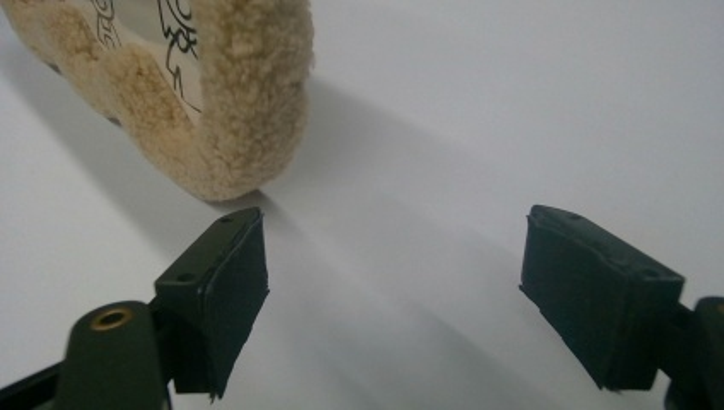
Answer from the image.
The surface at column 610, row 176 closer than 40 cm to the lens? (Y/N)
Y.
Does the surface at column 110, row 325 lie beyond 4.7 cm of the camera? (Y/N)
Y.
5 cm: is the surface at column 521, row 381 farther than that from the camera? (Y/N)
Y.
